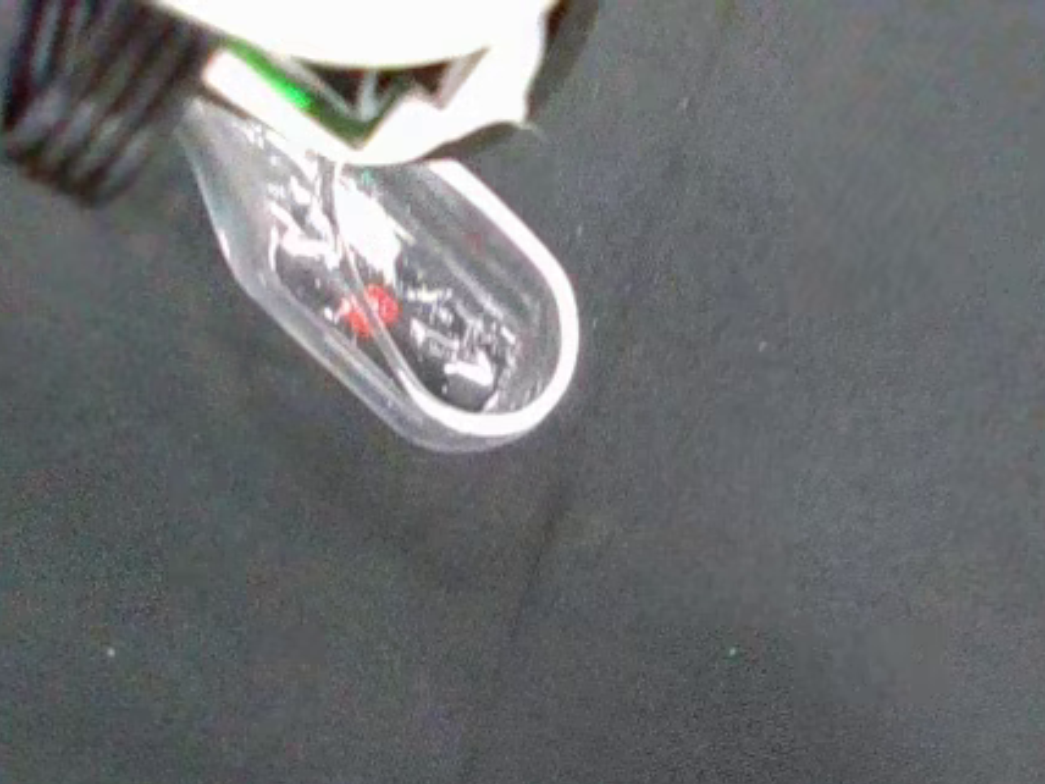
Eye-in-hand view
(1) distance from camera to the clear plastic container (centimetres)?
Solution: 24.3cm
